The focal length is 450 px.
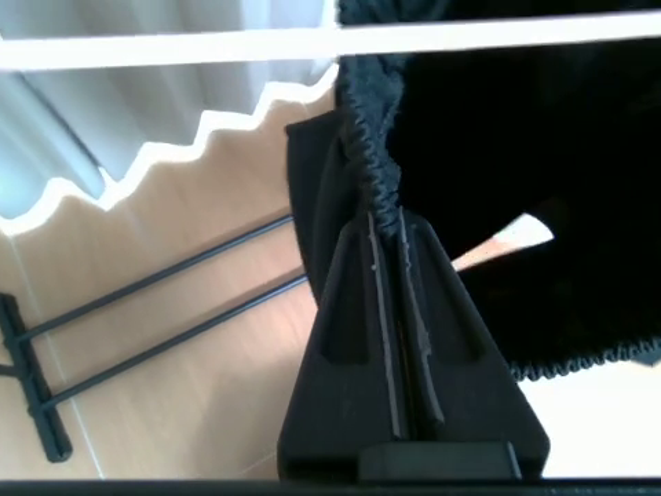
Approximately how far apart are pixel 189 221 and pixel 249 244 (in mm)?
180

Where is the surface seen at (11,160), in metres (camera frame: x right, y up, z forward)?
(-0.692, 0.190, 0.998)

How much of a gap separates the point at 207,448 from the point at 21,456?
0.40 metres

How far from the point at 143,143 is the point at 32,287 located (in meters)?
0.45

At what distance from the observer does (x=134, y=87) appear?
1.00 metres

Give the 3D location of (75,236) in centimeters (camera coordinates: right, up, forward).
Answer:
(-67.1, 3.1, 120.2)

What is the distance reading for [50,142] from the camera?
99.8cm

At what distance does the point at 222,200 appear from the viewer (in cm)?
128.8

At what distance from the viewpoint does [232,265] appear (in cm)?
122.0

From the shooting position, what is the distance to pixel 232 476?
102.2cm

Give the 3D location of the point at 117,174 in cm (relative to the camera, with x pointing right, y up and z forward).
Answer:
(-56.2, 19.5, 120.7)

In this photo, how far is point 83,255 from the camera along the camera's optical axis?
1187 mm

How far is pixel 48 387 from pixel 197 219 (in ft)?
1.75

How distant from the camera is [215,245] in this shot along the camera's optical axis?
4.050 ft

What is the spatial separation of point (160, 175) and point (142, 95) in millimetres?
296

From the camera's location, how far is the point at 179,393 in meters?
1.08

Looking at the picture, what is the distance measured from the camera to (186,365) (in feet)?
3.64

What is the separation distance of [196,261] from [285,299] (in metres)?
0.26
